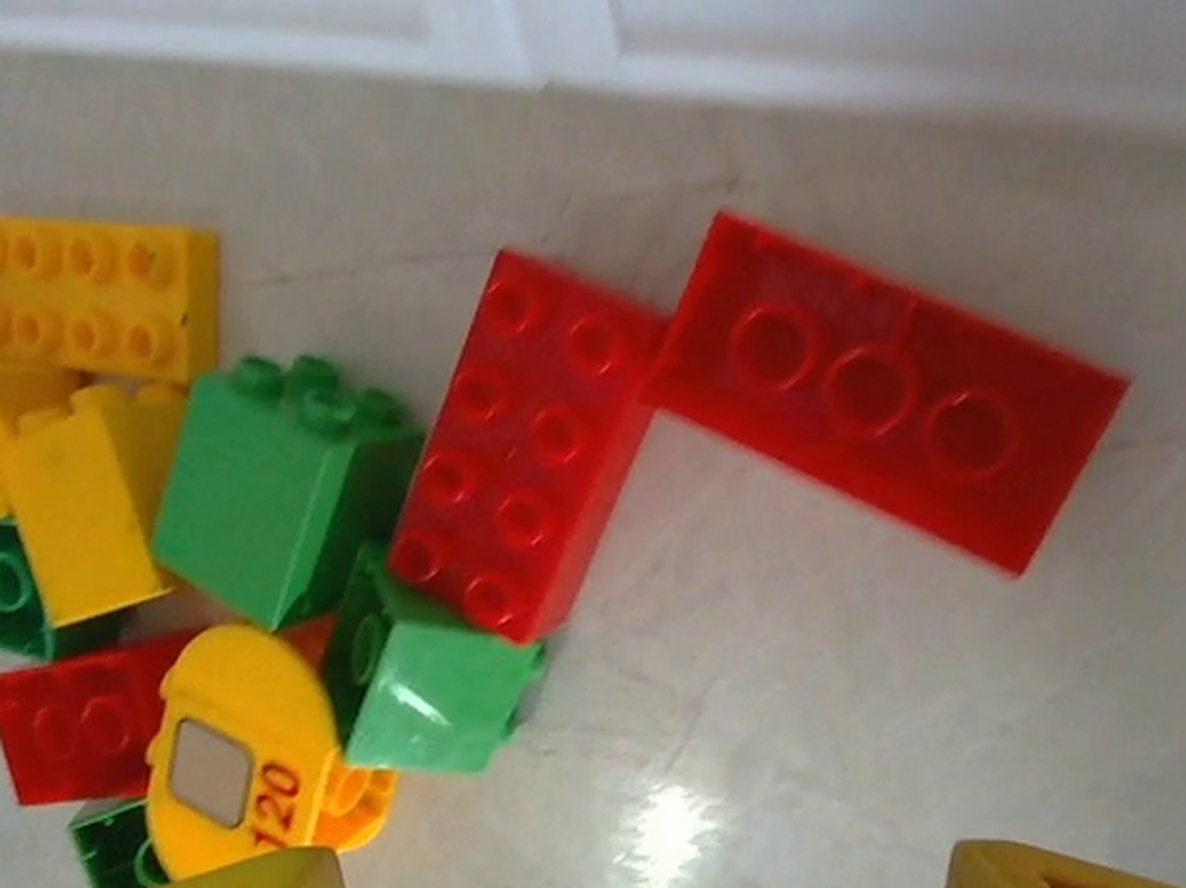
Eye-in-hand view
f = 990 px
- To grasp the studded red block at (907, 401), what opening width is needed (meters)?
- 0.030 m
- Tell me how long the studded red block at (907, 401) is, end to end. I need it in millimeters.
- 63 mm
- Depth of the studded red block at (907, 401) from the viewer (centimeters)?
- 14.4 cm
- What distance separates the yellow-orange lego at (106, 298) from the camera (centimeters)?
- 20.8 cm
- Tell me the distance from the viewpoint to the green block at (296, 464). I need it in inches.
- 6.8 in
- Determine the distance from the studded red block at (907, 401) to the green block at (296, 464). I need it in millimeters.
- 103 mm
